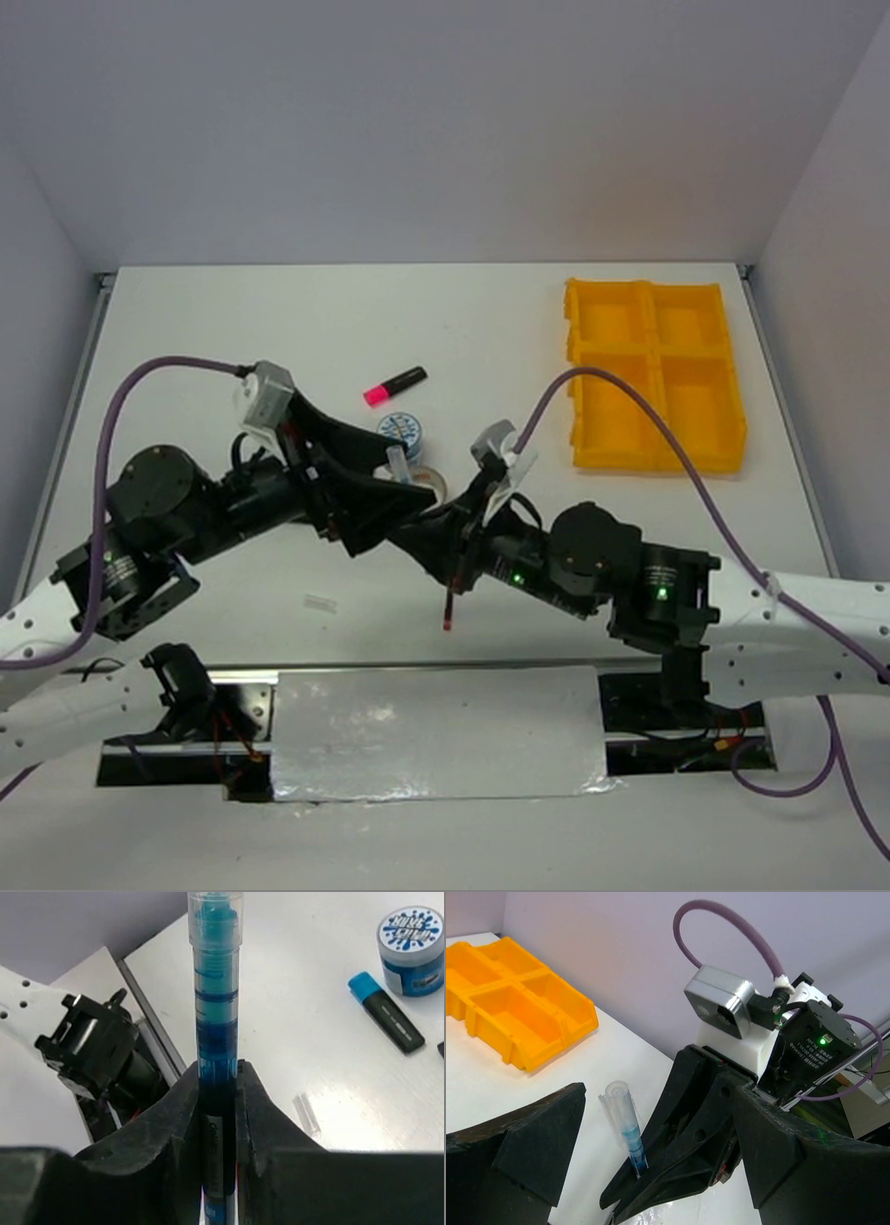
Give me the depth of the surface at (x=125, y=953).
Around 740 millimetres.
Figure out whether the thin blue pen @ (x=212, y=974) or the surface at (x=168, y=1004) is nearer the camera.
Should be the thin blue pen @ (x=212, y=974).
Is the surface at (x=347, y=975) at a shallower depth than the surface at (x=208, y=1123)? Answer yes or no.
No
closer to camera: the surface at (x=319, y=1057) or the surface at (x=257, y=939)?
Closer: the surface at (x=319, y=1057)
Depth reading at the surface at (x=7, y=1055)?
It's about 680 millimetres away.
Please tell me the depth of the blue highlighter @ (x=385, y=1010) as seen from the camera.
Roughly 442 millimetres.
